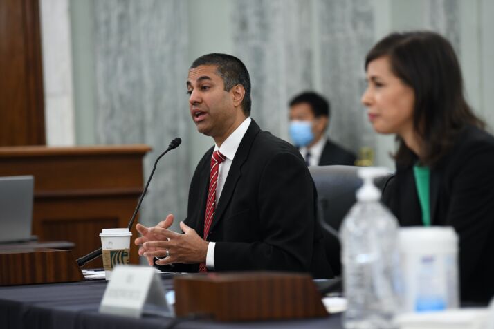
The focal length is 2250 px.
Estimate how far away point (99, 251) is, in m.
5.44
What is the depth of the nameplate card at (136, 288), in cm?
447.2
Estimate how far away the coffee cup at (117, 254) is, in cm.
521.3
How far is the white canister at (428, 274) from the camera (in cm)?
417.5
